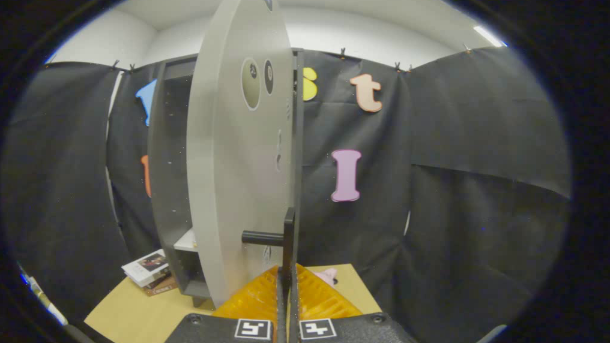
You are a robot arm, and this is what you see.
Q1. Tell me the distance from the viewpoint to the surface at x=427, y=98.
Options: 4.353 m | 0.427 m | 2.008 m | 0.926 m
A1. 0.926 m

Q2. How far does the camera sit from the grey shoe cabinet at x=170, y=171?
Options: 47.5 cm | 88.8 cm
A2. 47.5 cm

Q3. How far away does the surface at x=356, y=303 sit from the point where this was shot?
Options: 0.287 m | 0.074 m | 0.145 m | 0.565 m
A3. 0.565 m

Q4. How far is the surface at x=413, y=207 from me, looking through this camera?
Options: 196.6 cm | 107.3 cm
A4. 107.3 cm

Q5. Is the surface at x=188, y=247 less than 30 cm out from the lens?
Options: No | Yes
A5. No

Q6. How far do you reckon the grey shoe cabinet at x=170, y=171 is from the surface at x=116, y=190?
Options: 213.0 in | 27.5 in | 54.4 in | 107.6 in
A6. 27.5 in

